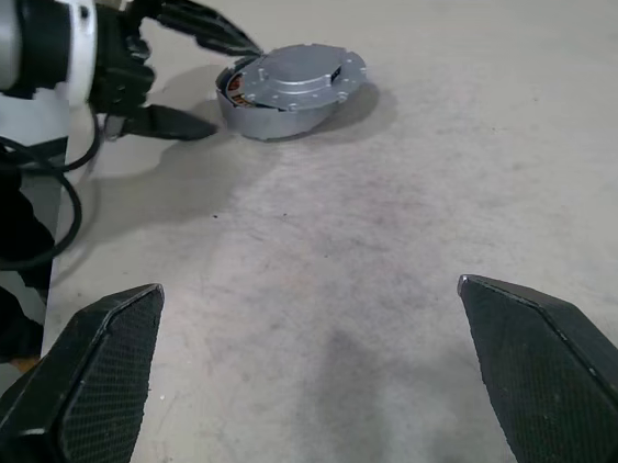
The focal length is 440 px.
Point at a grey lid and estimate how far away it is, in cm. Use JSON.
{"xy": [300, 75], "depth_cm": 29.3}
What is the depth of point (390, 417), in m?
0.18
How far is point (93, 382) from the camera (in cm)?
6.6
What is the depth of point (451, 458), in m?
0.17
